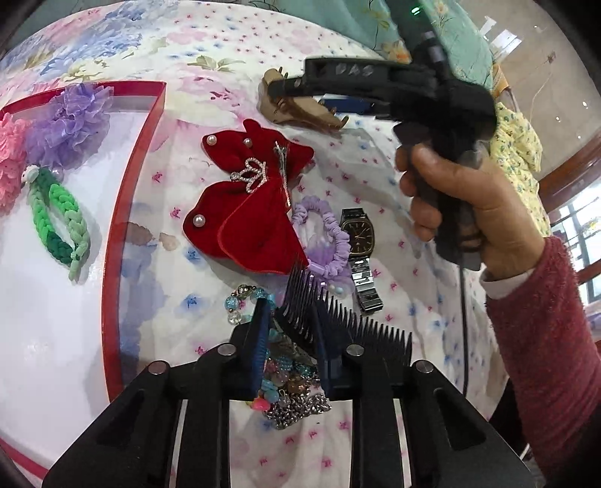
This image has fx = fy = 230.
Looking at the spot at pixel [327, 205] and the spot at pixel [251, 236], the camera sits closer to the spot at pixel [251, 236].
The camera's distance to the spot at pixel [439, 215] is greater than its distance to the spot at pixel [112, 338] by six centimetres.
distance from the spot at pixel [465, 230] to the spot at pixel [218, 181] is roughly eighteen centimetres
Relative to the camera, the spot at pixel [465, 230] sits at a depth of thirteen centimetres.
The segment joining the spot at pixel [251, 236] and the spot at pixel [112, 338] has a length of ten centimetres.
